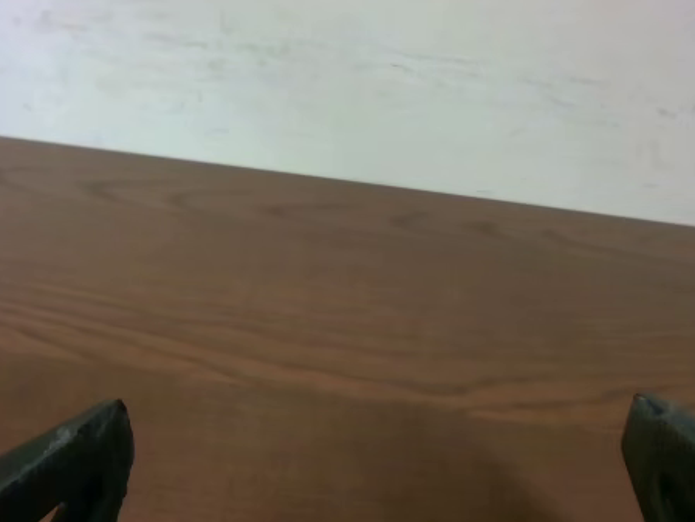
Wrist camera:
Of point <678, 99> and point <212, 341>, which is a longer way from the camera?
point <678, 99>

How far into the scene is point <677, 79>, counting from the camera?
19.5 inches

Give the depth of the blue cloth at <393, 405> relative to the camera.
I can't spot any blue cloth.

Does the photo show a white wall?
yes

